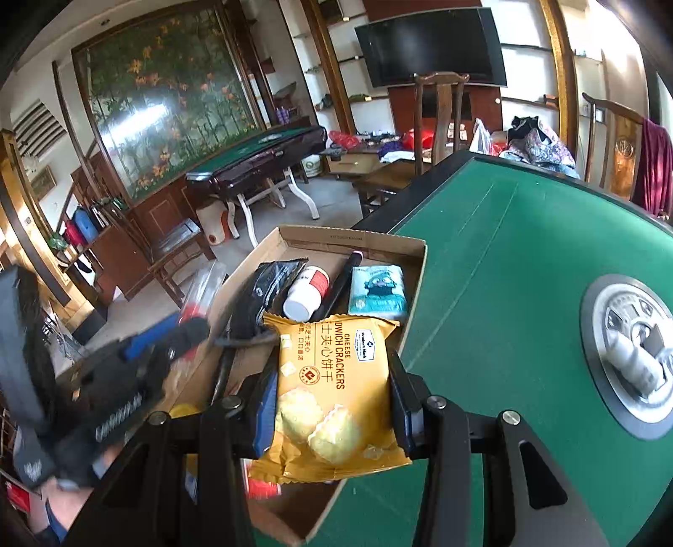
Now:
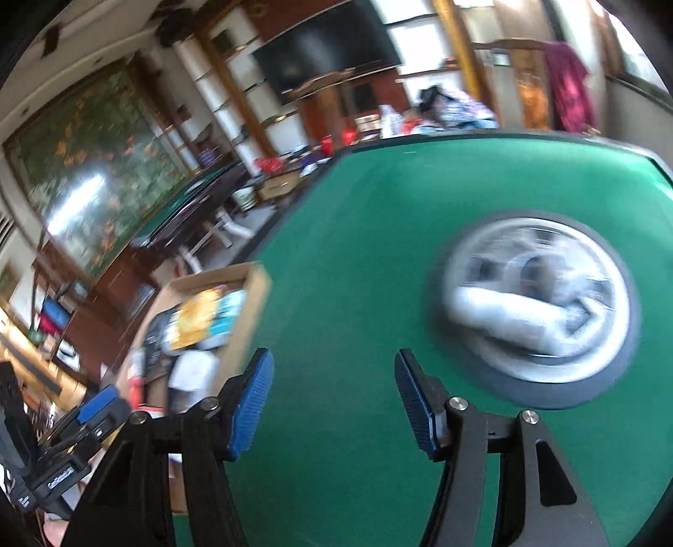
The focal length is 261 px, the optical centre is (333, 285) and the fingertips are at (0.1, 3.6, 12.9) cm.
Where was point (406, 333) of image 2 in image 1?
[563, 354]
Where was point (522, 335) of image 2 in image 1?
[647, 385]
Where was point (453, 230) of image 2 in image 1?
[585, 273]
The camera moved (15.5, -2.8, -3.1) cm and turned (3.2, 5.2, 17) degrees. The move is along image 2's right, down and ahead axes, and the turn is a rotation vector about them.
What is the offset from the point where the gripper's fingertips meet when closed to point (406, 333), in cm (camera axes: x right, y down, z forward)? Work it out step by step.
Match in image 1: (563, 354)
Lens distortion: too large to triangulate
Depth by eye ≈ 21.7 cm
Right of the camera ≈ 6.3 cm
Down from the camera ≈ 4.2 cm
Offset = (right, down, depth) − fingertips = (6.3, 4.2, 21.7) − (0.1, 3.6, 12.9) = (6.2, 0.6, 8.8) cm
Between the fingers? no
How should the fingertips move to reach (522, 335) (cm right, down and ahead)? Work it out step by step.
Match in image 1: (647, 385)
Lens distortion: too large to triangulate
Depth by eye ≈ 14.9 cm
Right of the camera ≈ 13.5 cm
Down from the camera ≈ 3.6 cm
Offset = (right, down, depth) − fingertips = (13.5, 3.6, 14.9) − (0.1, 3.6, 12.9) = (13.4, 0.0, 2.0) cm
Between the fingers? no
